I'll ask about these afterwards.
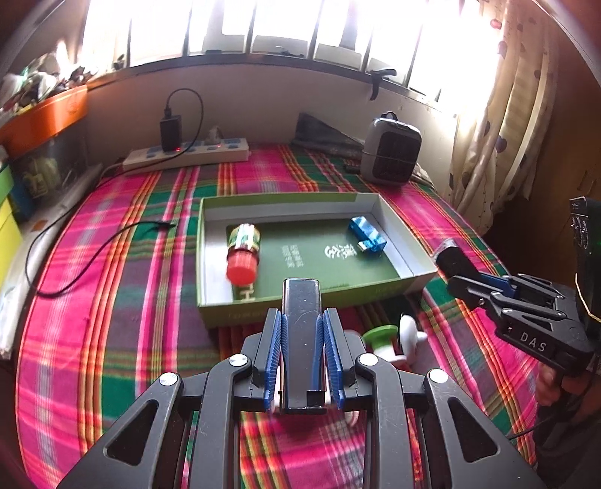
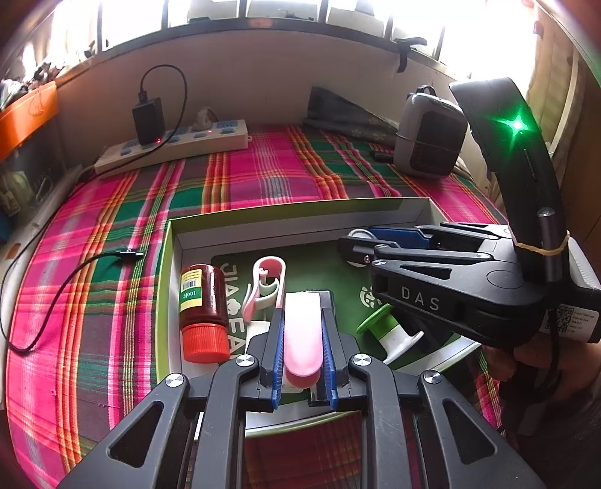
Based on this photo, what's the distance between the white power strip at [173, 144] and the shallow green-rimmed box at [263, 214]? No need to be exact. 0.22 m
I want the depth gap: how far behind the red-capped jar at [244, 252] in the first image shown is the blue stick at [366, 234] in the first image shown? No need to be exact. 0.07 m
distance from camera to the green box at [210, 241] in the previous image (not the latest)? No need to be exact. 0.25 m
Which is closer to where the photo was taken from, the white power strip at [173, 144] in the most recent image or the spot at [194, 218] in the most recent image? the spot at [194, 218] in the most recent image
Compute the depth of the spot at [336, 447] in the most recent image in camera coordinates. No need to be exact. 0.10 m
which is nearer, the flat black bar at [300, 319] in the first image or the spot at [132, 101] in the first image the flat black bar at [300, 319] in the first image
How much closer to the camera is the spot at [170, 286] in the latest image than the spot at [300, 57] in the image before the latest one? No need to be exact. 0.25 m
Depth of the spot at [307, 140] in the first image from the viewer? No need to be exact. 0.50 m
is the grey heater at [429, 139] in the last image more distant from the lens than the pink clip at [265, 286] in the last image yep
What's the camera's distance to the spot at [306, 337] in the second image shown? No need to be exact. 0.10 m
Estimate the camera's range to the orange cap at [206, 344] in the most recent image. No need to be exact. 0.11 m
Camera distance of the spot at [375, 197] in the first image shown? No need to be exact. 0.31 m
